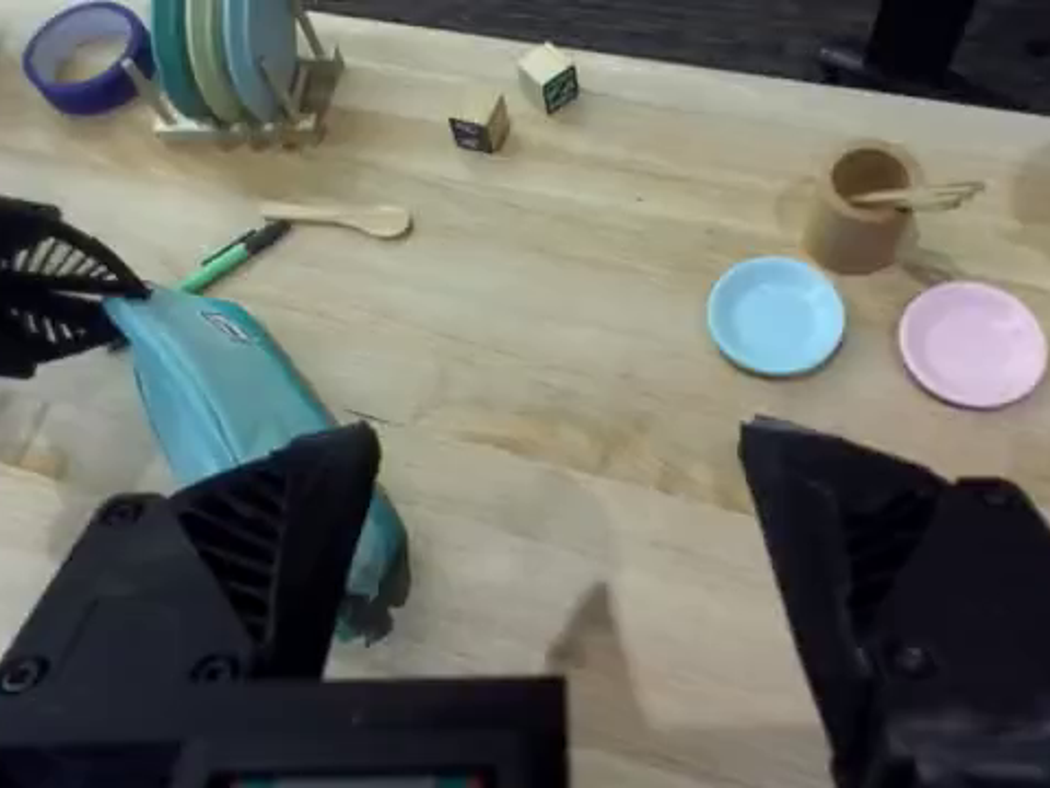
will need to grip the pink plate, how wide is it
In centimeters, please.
7.7cm
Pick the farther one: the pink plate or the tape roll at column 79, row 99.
the tape roll
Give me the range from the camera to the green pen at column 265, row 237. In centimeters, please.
54.9cm
